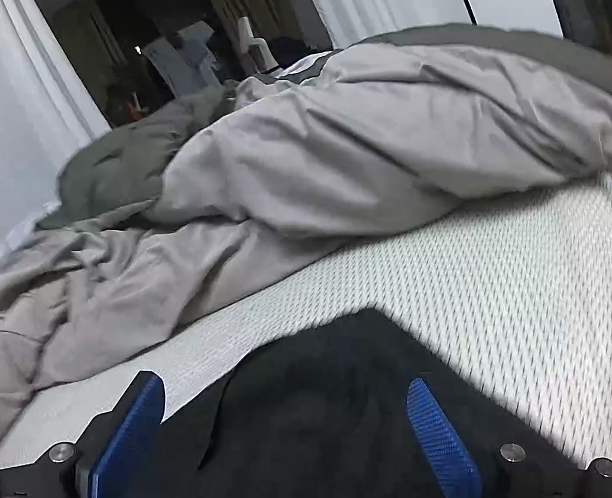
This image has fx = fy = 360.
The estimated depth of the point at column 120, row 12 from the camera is 122.7 inches.
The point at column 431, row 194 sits 15.7 inches from the camera.
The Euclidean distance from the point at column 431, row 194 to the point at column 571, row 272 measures 7.0 inches.
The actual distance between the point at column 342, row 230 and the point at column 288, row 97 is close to 6.8 inches.
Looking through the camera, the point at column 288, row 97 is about 16.3 inches away.
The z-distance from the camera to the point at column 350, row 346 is 13.3 inches.
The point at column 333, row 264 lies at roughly 18.2 inches from the camera.
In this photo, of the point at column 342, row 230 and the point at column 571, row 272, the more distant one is the point at column 342, row 230.
